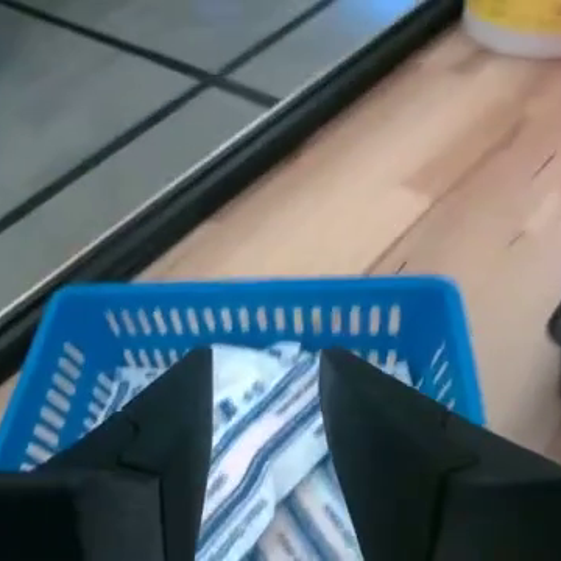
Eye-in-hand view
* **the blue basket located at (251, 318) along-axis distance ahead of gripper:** 0.074 m
